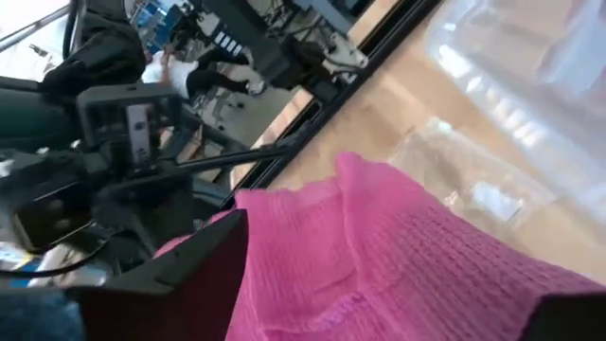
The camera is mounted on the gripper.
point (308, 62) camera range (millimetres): 497
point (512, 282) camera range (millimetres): 61
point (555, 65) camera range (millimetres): 299
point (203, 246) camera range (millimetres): 72
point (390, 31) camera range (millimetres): 510
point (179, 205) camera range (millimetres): 222
